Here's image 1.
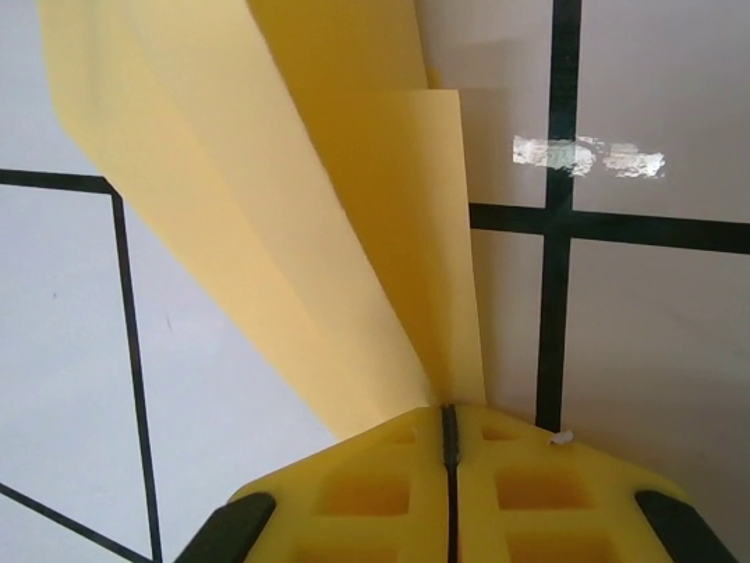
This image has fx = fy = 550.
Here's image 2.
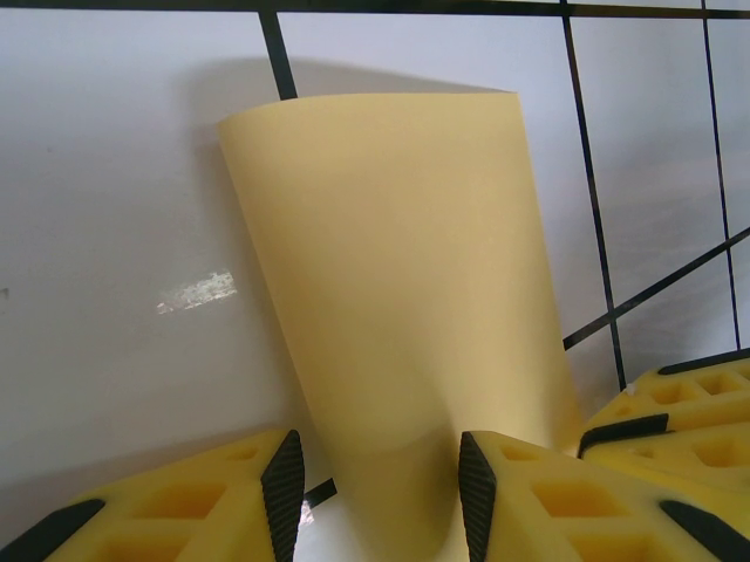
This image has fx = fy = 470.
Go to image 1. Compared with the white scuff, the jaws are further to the left in the image.
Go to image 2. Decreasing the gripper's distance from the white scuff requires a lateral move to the left.
